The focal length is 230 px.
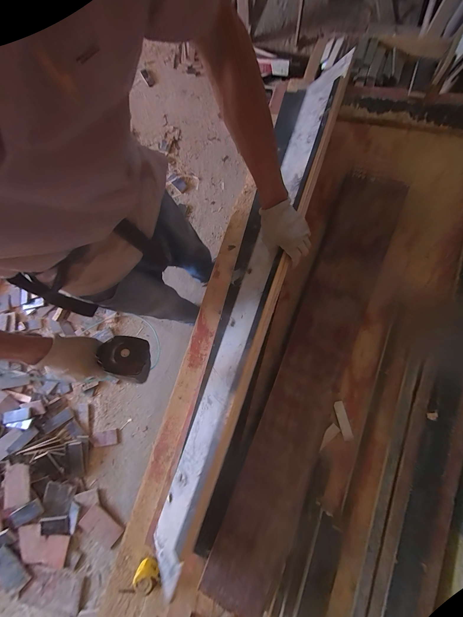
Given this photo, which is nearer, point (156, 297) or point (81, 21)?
point (81, 21)

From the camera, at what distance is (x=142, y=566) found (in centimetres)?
62.3

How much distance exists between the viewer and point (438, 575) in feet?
1.850

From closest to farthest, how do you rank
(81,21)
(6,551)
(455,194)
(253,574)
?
(81,21) < (253,574) < (455,194) < (6,551)

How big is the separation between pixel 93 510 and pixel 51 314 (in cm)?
116.9

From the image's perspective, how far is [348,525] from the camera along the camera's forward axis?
0.600 m

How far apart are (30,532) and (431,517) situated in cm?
190.8

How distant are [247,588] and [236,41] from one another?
1.051 meters

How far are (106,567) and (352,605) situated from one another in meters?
1.374

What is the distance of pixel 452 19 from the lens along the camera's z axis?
0.942m

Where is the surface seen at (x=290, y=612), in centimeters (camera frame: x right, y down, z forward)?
(14.7, 75.2, 57.6)

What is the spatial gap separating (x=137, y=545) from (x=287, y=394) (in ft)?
1.950

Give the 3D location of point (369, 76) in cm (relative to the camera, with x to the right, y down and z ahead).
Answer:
(44.6, -75.1, 75.1)

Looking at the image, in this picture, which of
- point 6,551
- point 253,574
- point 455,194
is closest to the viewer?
point 253,574

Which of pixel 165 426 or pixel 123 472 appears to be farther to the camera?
pixel 123 472

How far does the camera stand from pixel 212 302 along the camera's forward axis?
2.434 feet

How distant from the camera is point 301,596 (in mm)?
580

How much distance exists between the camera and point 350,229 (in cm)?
64.7

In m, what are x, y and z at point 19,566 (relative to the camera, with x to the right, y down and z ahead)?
(-1.190, 1.445, 1.302)

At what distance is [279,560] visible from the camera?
1.861 feet

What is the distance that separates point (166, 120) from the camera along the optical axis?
5.277 ft

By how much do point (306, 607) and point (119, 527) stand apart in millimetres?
1139

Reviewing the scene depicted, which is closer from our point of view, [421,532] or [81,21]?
[81,21]
